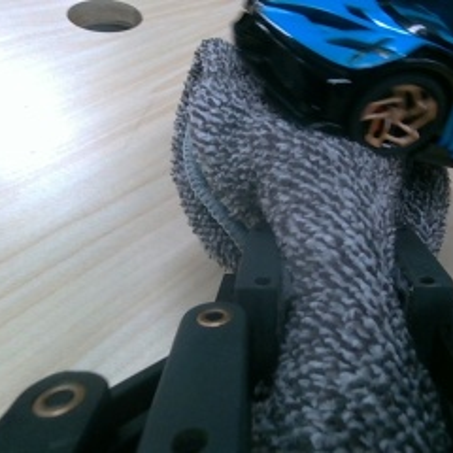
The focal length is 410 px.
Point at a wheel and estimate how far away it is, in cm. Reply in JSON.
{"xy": [399, 117], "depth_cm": 9.1}
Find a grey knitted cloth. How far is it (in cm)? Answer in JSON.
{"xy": [384, 412], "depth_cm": 5.6}
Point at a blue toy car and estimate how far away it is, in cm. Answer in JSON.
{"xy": [410, 74], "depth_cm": 8.7}
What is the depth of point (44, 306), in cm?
15.2
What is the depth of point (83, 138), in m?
0.210
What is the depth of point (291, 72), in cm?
8.8
